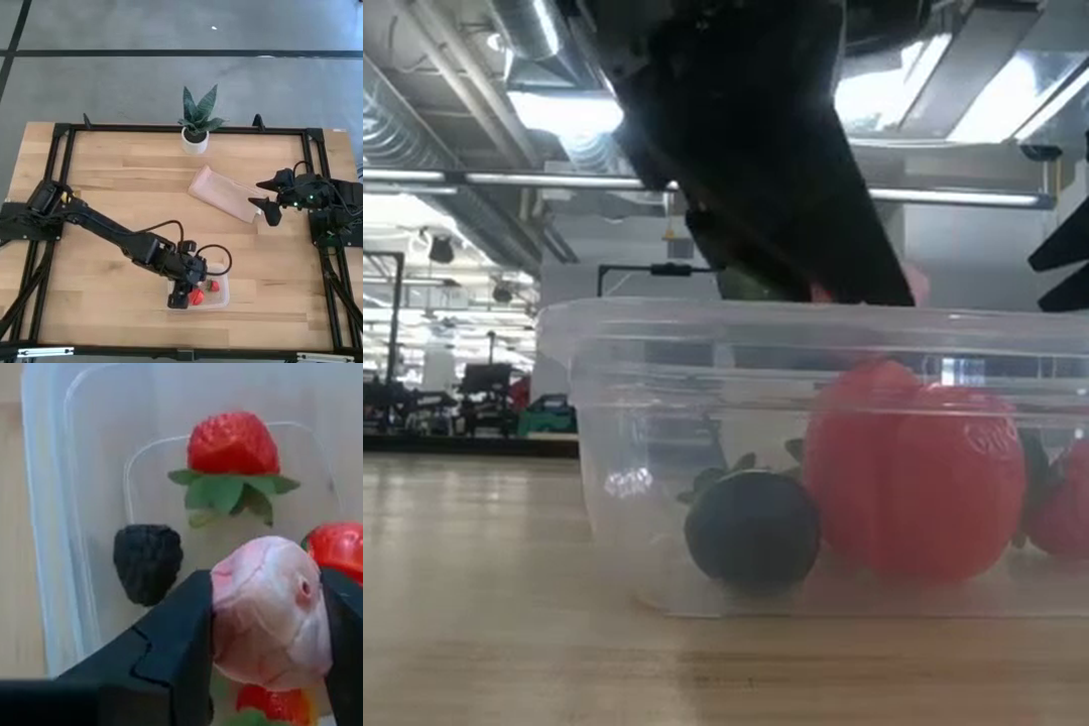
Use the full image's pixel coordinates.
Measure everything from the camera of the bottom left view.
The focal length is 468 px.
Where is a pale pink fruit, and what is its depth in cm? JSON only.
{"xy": [267, 627], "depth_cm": 9.6}
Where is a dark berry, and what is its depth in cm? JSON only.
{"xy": [147, 561], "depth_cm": 15.4}
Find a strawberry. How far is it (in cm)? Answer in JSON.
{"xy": [232, 449], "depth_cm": 15.1}
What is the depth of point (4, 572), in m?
0.17
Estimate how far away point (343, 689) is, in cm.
8.8
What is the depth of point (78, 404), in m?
0.19
